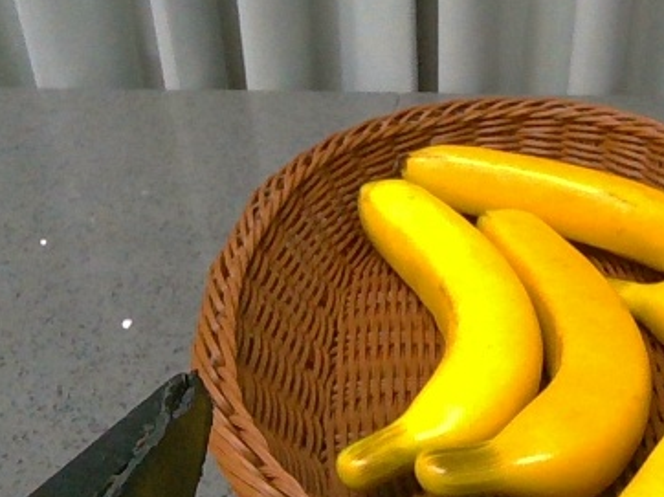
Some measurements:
Input: How far ahead of the fingertips, in the direction they point, is the brown woven wicker basket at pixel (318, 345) (cm)? Leave out the unit.
Output: 17.7
Input: How far off is the banana at pixel (571, 441) from the hand's fingertips (cm)? Leave out the unit.
Output: 15.7
Input: What direction, left or right, puts the gripper in line with the brown woven wicker basket?
Output: left
